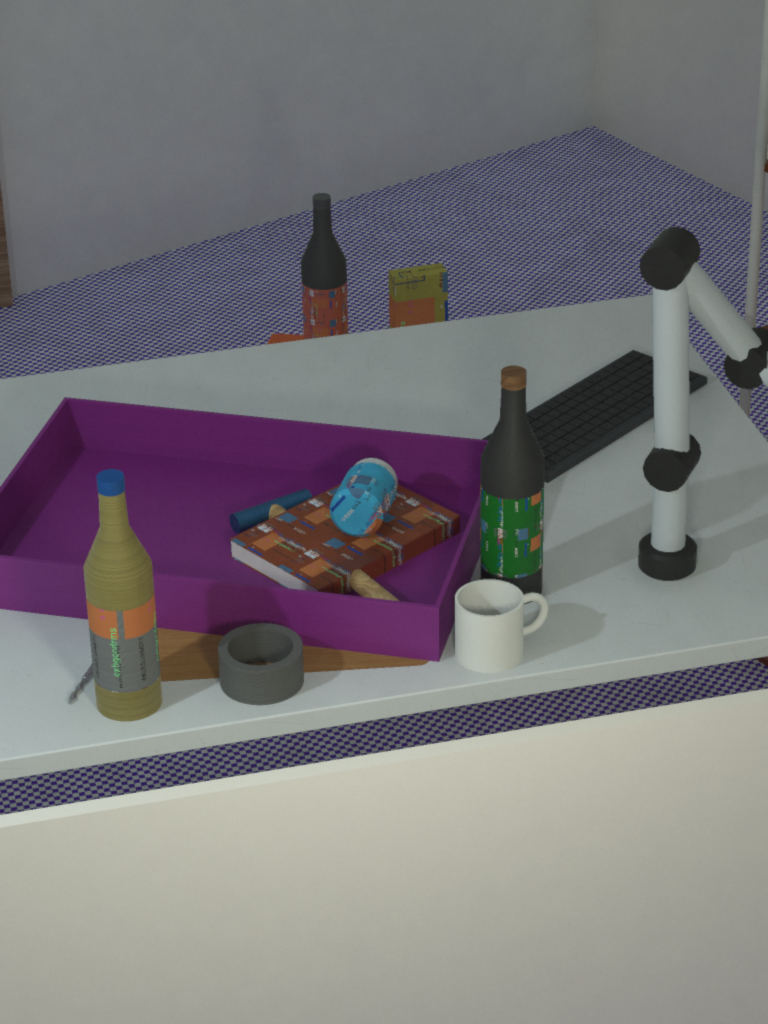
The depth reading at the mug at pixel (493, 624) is 9.5 feet.
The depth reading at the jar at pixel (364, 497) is 10.2 feet.
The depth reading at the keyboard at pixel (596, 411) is 11.2 feet.
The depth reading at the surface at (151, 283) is 18.1 feet.
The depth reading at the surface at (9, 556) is 9.9 feet.
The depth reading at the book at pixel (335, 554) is 10.2 feet.
